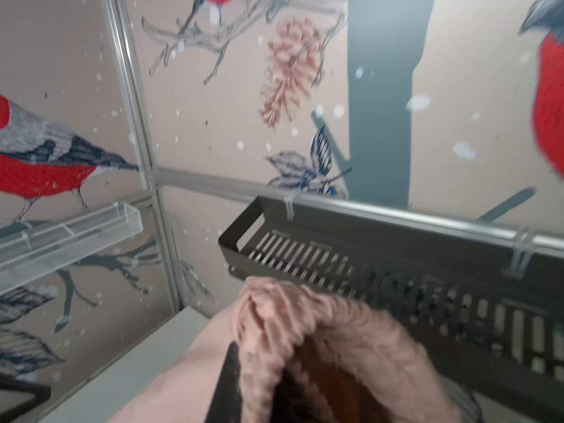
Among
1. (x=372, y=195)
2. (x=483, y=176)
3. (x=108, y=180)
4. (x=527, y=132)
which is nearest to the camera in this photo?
(x=527, y=132)

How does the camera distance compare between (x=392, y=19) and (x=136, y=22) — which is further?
(x=136, y=22)

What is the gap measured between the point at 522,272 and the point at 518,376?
116 millimetres

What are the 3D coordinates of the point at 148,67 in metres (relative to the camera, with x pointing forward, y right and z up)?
(0.612, -0.320, 0.323)

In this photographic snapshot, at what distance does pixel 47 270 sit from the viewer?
487mm

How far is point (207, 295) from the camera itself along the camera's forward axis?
808mm

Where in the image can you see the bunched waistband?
(283, 329)

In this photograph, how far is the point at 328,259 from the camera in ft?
1.424

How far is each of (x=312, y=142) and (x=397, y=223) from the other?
0.181 metres

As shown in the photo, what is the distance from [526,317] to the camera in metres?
0.315

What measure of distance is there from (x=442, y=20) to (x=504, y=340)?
32.5 centimetres

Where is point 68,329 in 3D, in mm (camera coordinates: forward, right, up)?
(639, -530, -275)

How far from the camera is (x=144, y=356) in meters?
0.698

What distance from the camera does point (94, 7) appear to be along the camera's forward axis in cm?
55.5

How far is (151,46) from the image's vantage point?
23.02 inches

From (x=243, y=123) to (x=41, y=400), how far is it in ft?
1.565

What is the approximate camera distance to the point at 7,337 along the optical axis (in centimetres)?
54.1

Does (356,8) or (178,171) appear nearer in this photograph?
(356,8)
